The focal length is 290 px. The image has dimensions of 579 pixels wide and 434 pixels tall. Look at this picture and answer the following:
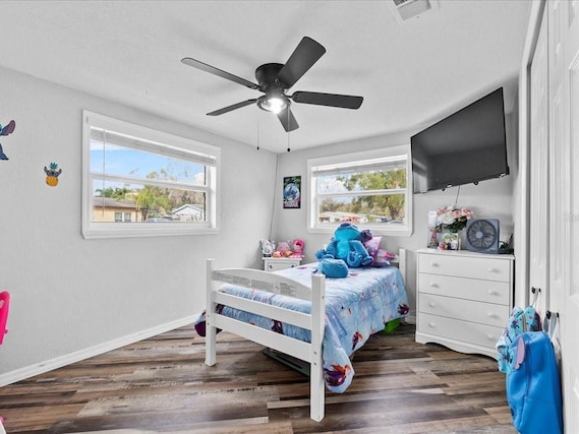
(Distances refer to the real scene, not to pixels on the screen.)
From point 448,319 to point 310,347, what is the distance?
5.11 feet

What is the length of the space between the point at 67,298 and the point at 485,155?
11.3 feet

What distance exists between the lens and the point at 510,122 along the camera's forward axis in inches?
108

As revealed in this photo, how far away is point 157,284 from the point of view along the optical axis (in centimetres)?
295

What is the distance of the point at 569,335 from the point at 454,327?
1.99 meters

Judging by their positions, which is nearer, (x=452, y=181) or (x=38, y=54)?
(x=38, y=54)

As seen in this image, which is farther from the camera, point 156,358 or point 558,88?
point 156,358

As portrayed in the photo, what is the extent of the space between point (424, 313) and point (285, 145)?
103 inches

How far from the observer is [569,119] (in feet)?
2.81

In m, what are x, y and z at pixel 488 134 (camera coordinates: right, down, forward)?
(1.49, -0.62, 2.20)

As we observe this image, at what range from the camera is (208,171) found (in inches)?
140

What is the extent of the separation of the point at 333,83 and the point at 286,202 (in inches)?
89.3

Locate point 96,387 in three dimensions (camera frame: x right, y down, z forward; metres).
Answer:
(-1.33, 1.17, 2.02)

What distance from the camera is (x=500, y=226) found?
2787 mm

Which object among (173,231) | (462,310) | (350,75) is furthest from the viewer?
(173,231)

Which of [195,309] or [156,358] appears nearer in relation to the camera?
[156,358]

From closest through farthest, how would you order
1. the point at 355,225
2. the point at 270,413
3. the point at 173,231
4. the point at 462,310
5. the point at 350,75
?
the point at 270,413, the point at 350,75, the point at 462,310, the point at 173,231, the point at 355,225

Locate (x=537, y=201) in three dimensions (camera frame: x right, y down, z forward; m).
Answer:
(1.30, -0.08, 1.55)

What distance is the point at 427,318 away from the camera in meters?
2.77

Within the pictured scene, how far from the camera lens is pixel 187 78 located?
2195 millimetres

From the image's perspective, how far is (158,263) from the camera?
9.73ft

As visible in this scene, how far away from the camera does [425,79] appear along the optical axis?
2.20m

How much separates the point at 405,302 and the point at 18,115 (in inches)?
145
